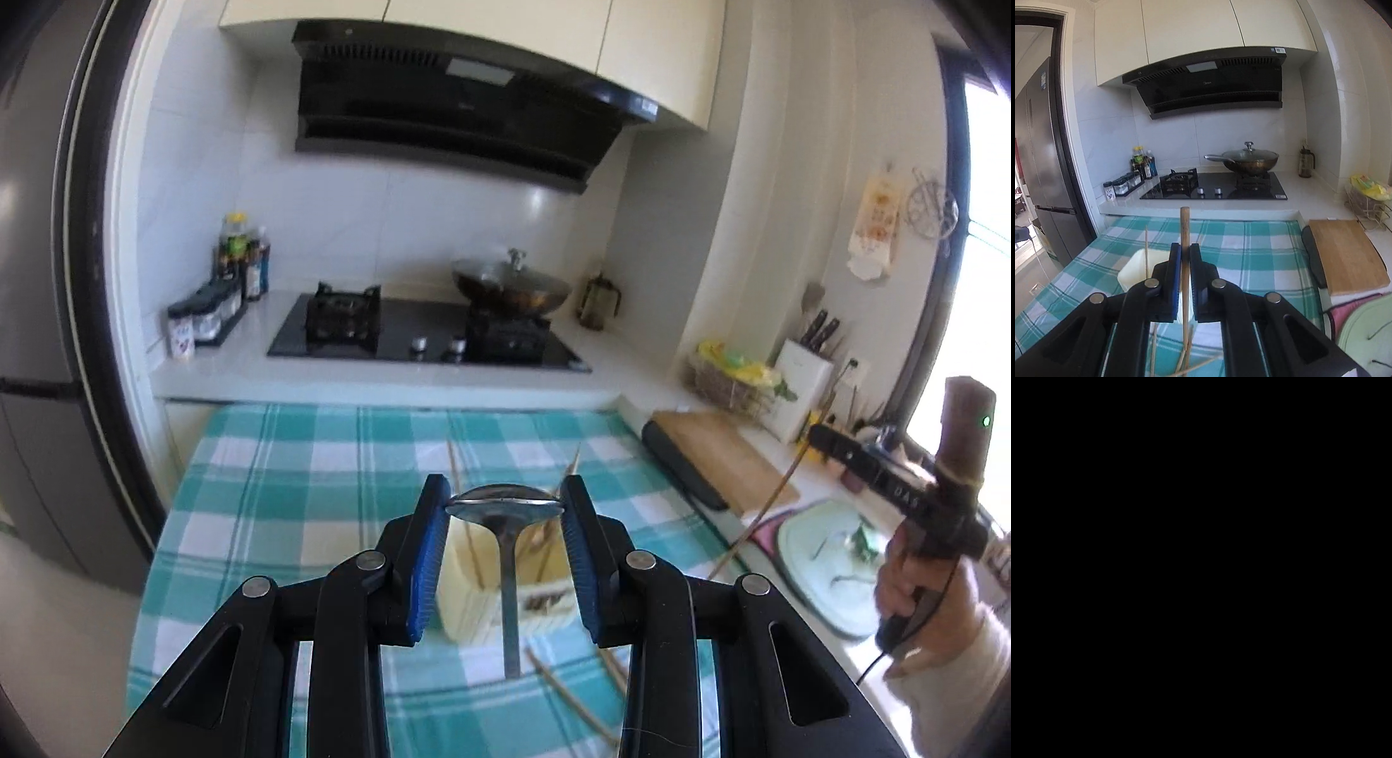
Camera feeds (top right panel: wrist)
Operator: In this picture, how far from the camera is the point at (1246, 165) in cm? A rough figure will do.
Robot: 82cm
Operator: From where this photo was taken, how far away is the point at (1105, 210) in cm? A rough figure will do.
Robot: 89cm
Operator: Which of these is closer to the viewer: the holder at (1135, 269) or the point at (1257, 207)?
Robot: the holder at (1135, 269)
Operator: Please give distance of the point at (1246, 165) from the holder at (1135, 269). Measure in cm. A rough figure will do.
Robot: 65cm
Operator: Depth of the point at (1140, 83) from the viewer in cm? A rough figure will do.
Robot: 89cm
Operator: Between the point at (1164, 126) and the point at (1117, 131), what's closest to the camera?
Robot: the point at (1117, 131)
